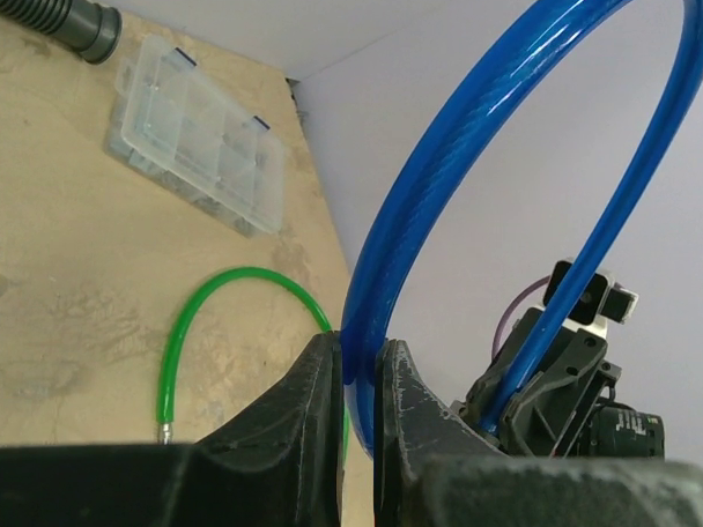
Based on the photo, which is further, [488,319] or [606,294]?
[488,319]

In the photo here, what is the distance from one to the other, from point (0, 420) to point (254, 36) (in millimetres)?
538

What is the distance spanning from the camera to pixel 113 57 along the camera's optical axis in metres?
0.51

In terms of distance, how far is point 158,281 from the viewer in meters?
0.48

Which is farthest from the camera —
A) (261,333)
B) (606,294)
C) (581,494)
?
(261,333)

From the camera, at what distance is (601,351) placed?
0.33 m

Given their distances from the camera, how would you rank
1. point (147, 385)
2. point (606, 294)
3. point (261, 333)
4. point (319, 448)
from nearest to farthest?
1. point (319, 448)
2. point (606, 294)
3. point (147, 385)
4. point (261, 333)

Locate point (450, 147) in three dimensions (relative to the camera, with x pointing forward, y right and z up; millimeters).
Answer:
(98, 20, 23)

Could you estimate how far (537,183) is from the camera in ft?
2.29

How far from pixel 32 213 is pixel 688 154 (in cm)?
71.5

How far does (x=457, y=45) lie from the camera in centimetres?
72.9

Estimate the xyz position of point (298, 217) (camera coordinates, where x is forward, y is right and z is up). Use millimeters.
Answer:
(714, -73, 65)

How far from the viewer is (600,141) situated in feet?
2.14

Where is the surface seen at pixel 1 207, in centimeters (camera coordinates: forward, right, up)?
(37.8, -25.2, 4.1)

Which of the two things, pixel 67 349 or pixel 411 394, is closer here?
pixel 411 394

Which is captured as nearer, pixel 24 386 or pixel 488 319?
pixel 24 386

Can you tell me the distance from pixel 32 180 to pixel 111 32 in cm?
15.2

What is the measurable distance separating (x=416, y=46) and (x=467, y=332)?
448 mm

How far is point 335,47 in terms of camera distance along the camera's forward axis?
774 millimetres

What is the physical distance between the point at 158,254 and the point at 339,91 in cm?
46.5

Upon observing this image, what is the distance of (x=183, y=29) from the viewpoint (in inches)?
23.94

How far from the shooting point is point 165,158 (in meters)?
0.48

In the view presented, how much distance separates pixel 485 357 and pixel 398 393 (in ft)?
2.31
